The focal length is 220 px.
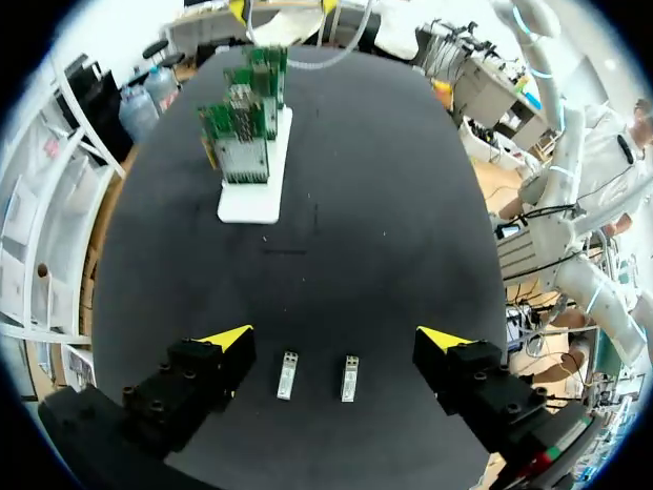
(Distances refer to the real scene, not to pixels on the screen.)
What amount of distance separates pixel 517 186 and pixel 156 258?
273.1 centimetres

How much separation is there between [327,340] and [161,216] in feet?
0.921

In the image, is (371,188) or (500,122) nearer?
(371,188)

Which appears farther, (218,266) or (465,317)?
(465,317)

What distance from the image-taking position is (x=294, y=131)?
1.096ft

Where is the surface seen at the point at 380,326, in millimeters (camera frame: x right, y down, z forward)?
(64, 98, 248)

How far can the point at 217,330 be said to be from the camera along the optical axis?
0.712 ft

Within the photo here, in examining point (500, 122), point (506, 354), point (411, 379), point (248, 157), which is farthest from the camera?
point (500, 122)

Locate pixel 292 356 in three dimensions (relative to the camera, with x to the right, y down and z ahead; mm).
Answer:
(-37, 120, 214)

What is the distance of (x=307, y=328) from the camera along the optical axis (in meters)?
0.235

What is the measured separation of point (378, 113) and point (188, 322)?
0.482 meters

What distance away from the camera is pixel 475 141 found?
1.373 meters

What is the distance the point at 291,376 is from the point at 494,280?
1.150 ft

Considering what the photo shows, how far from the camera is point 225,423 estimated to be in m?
0.176

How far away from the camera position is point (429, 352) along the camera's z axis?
84 mm

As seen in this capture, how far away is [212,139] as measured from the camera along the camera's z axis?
174mm

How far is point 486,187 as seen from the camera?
1.482 m

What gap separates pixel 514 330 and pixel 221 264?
114.7 cm

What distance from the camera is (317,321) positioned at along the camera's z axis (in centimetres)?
24.0

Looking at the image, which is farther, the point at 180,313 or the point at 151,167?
the point at 151,167

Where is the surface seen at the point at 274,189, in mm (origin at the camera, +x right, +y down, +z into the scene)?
(-69, -74, 284)

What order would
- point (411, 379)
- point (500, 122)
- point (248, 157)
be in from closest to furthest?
point (248, 157) < point (411, 379) < point (500, 122)

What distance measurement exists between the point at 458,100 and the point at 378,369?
88.20 inches
